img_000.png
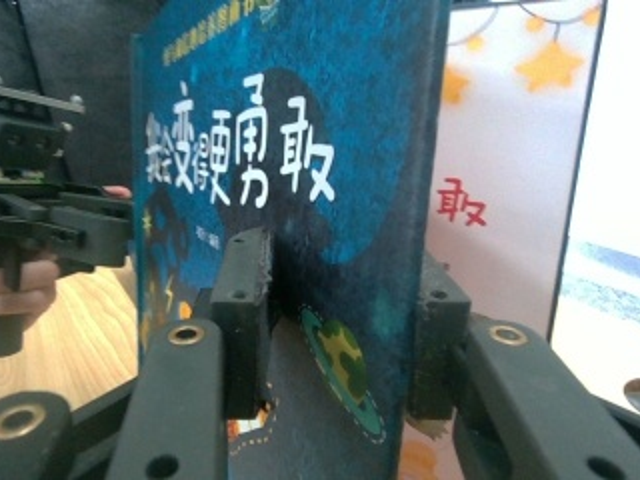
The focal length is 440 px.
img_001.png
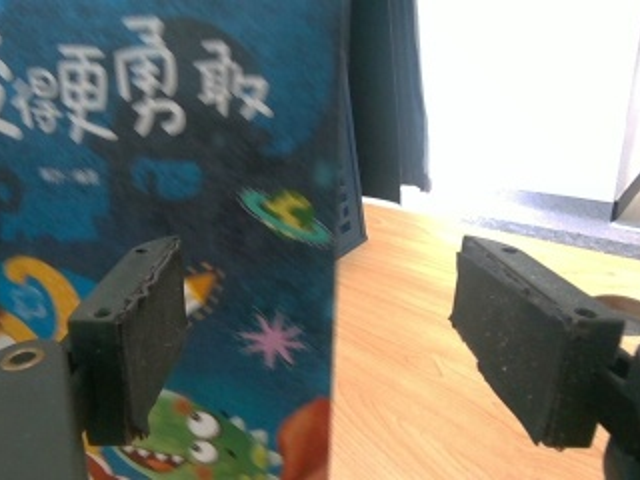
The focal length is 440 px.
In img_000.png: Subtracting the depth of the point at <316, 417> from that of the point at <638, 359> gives 297 millimetres.
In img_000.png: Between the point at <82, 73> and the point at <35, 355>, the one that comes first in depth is the point at <35, 355>.
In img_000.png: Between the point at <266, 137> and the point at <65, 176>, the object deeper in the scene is the point at <65, 176>.
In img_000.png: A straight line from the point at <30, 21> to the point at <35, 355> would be 974 millimetres long.
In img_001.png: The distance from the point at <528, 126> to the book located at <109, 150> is 1842 millimetres.
